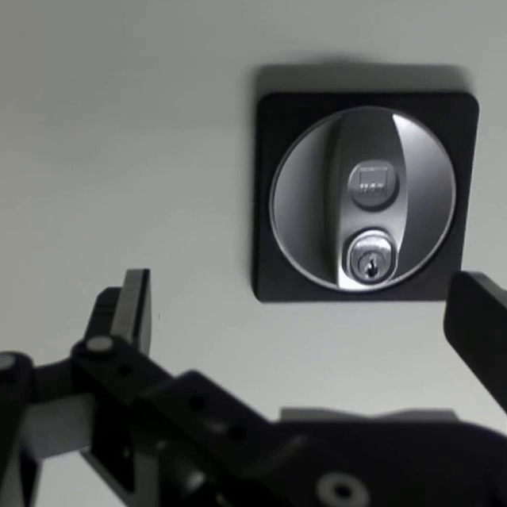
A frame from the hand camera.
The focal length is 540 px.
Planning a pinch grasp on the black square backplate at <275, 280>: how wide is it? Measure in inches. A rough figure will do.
~3 in
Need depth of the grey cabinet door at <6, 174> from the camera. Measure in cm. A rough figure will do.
~22 cm
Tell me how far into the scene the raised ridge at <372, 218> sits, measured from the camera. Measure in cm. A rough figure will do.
~21 cm
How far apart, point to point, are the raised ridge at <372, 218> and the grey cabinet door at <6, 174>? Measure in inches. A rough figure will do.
~6 in
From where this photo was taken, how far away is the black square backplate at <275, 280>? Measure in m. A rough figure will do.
~0.22 m
